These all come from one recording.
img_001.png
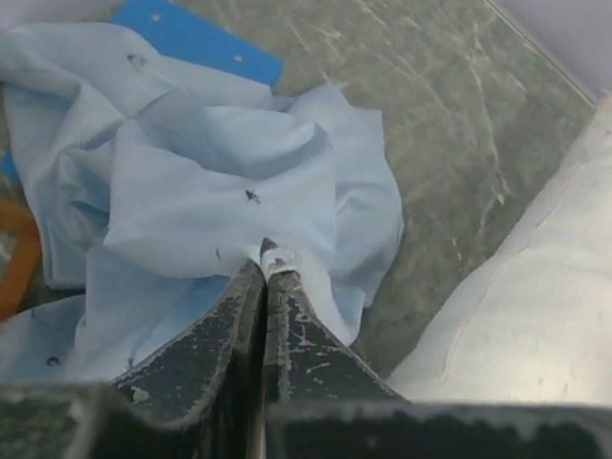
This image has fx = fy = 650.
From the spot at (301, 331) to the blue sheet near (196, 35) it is 55.3 cm.
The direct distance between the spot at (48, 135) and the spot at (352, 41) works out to 33.7 cm.
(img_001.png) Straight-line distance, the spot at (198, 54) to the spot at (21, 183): 21.0 cm.
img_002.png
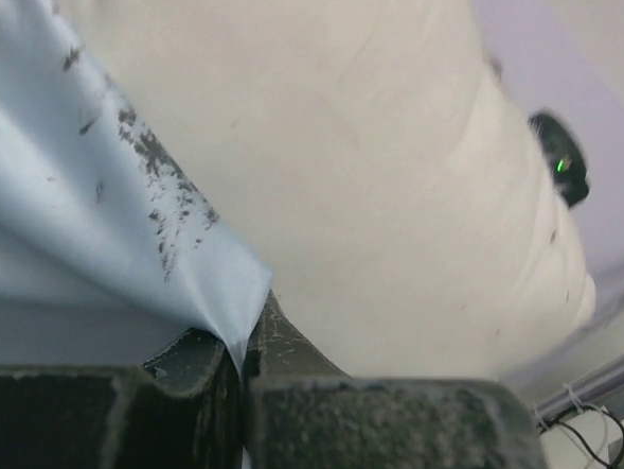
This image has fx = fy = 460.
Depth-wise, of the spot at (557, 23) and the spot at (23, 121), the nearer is the spot at (23, 121).
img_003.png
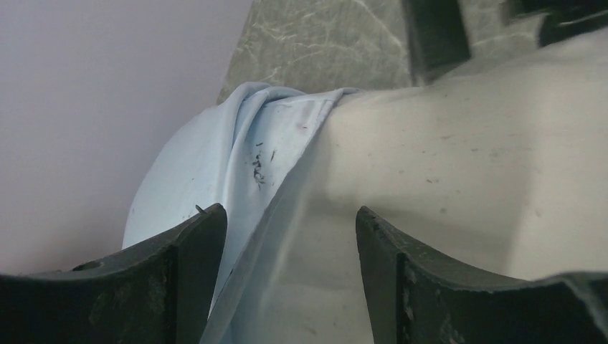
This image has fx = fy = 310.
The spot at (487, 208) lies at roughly 13.0 cm from the camera.
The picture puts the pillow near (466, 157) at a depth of 14.2 cm.
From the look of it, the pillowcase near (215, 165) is 20.7 cm from the camera.
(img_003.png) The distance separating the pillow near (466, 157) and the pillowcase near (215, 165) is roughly 14.9 cm.
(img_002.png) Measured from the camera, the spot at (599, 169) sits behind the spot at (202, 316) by 60.3 cm.
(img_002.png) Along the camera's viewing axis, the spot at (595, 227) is 72.1 cm out.
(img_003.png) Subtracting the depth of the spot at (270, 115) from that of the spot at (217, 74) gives 36.7 cm.
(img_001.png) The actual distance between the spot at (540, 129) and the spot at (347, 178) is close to 27.8 cm.
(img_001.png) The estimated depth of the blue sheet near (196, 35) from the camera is 60.6 cm.
